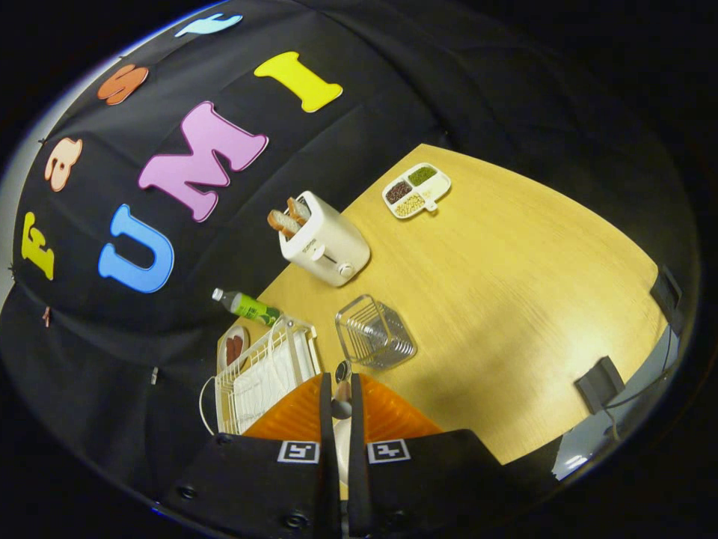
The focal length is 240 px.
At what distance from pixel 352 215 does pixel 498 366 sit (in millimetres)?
556

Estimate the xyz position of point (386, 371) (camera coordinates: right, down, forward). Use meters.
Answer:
(0.045, 0.182, 0.350)

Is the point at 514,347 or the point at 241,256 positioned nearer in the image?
the point at 514,347

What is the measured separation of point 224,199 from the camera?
2.046ft

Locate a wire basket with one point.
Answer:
[376,333]

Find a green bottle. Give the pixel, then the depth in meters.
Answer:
(247, 305), 0.544 meters

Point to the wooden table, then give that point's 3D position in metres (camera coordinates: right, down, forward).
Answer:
(516, 299), at (0.215, 0.044, 0.282)

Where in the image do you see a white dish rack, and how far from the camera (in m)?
(266, 370), 0.538 m

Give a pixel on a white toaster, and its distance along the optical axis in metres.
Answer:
[324, 241], 0.434 metres

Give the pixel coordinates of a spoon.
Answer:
[343,389]

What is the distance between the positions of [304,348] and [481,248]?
39.5 cm

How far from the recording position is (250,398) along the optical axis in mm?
524

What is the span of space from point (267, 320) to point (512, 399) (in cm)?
56.0

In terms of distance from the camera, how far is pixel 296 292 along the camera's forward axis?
642 mm

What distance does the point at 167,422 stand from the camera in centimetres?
58.3

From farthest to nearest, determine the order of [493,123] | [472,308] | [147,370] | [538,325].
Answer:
[147,370], [493,123], [472,308], [538,325]

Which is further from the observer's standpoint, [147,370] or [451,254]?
[147,370]

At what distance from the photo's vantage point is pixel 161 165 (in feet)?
1.531

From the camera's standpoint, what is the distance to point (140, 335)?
699 millimetres

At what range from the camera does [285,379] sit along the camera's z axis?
18.76 inches

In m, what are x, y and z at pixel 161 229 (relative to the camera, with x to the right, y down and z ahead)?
(-0.609, -0.153, 0.572)

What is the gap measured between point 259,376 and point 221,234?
19.76 inches

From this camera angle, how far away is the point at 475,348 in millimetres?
285
